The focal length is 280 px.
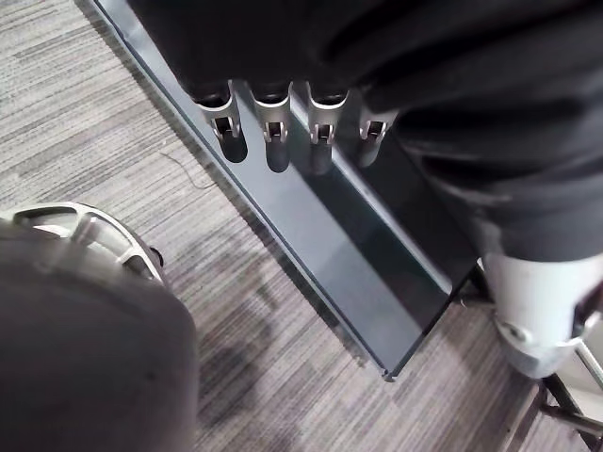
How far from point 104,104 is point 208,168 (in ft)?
0.69

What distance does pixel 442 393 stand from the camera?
647 millimetres

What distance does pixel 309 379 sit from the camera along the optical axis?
1.829ft

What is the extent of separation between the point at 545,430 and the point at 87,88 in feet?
4.22

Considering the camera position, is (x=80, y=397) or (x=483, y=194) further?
(x=80, y=397)

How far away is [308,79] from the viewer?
0.08 metres

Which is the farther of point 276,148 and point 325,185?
point 325,185

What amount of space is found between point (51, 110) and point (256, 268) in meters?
0.45

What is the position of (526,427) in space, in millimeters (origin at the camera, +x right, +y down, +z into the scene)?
(539, 484, 711)

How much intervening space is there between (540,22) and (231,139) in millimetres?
122

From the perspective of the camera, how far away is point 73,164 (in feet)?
1.61

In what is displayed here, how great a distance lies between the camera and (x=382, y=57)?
0.06 meters

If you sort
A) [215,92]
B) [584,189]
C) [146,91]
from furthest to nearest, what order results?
1. [146,91]
2. [215,92]
3. [584,189]

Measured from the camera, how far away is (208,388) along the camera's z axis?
1.646 ft

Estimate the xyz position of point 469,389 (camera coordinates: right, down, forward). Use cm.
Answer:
(37.4, 36.4, 67.3)

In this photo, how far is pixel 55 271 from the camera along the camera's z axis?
0.17 metres

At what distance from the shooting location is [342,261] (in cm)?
47.3

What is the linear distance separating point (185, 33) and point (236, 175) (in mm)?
384

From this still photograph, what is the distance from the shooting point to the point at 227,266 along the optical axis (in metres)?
0.55

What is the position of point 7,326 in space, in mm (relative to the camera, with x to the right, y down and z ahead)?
(-124, 38, 115)

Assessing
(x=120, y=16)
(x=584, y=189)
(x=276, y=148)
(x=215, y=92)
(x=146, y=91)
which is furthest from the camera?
(x=146, y=91)

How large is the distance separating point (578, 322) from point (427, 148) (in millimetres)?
77

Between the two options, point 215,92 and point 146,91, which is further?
point 146,91
